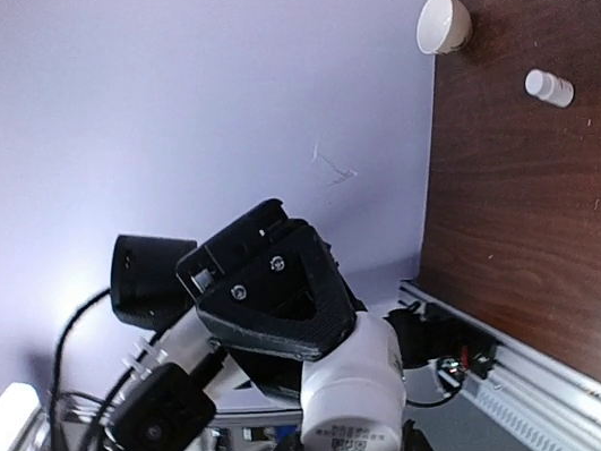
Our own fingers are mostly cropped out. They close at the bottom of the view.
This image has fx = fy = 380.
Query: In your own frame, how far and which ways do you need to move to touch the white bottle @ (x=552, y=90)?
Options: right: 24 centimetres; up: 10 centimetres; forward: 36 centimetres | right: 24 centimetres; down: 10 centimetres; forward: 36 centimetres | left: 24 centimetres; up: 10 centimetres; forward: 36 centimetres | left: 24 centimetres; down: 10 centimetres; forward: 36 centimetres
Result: right: 24 centimetres; up: 10 centimetres; forward: 36 centimetres
